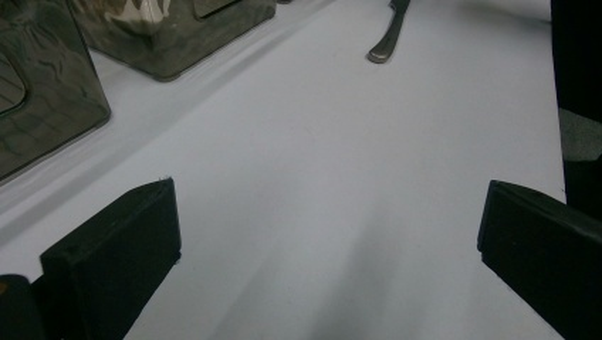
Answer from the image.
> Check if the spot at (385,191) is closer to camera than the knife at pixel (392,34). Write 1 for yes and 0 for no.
1
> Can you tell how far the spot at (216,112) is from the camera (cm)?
Somewhere near 20.1 cm.
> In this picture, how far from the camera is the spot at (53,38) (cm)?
That's 13.9 cm.
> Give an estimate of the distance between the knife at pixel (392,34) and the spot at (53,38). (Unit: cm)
Close to 26.9 cm.
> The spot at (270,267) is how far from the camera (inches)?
Somewhere near 5.5 in.
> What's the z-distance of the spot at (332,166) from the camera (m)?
0.185 m, roughly.
